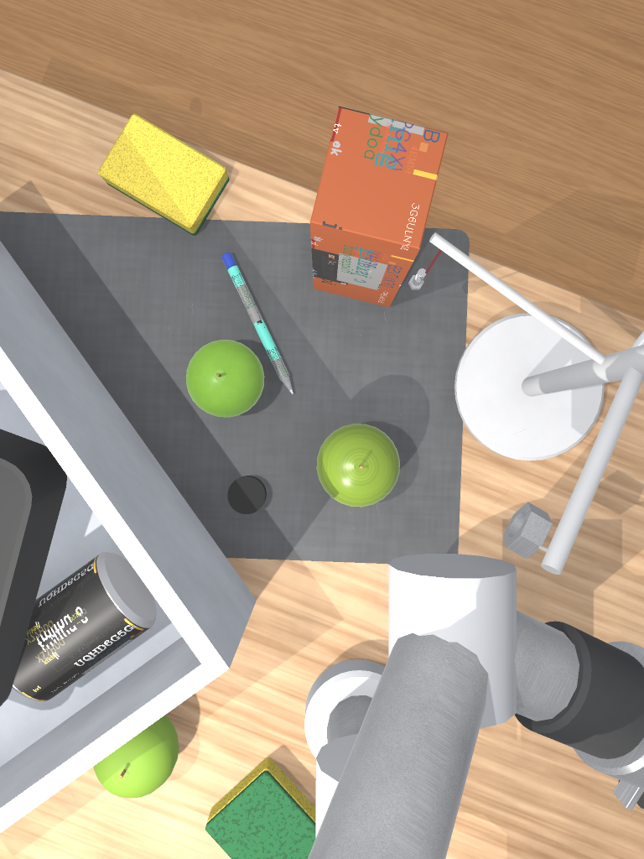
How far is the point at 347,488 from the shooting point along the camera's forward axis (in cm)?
52.1

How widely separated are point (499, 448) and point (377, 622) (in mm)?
188

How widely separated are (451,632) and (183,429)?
0.331 m

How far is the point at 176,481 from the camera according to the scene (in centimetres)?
58.1

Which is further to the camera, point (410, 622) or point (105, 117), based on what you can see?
point (105, 117)

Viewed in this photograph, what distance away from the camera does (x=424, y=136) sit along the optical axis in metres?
0.399

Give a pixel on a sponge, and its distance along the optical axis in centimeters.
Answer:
[163, 174], 55.8 centimeters

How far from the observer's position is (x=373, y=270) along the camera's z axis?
1.551 feet

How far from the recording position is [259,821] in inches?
21.64

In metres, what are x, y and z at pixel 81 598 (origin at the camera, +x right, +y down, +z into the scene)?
(-0.187, 0.131, 0.507)

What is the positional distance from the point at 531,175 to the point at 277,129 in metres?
0.548

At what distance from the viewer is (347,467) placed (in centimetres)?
51.8

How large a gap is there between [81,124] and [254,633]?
0.481 meters

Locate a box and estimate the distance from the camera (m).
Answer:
(372, 205), 0.399 m

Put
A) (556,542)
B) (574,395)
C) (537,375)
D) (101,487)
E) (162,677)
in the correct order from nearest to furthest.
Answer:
(556,542) < (101,487) < (162,677) < (537,375) < (574,395)

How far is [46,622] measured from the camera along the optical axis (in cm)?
50.7

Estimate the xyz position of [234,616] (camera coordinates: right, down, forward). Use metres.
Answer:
(-0.066, 0.141, 0.489)

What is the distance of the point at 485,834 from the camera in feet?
1.899

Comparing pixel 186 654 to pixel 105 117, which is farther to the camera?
pixel 105 117
